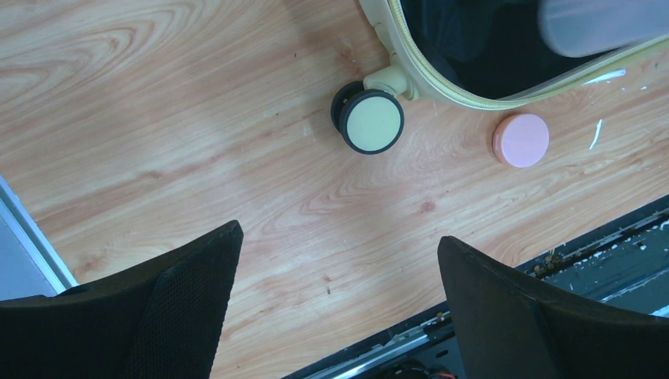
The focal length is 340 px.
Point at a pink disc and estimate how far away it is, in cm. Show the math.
Position in the image: (521, 133)
Endpoints: (493, 140), (548, 140)
Apparent span = 548 − 493 = 55 px
Actual span ≈ 5.9 cm
Depth = focal length × actual span / apparent span = 340 × 5.9 / 55 = 36.5 cm
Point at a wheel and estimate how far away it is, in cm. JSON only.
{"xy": [365, 110], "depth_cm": 27.5}
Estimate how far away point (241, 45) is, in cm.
30.1
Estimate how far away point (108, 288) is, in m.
0.081
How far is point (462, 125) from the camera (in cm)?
34.9
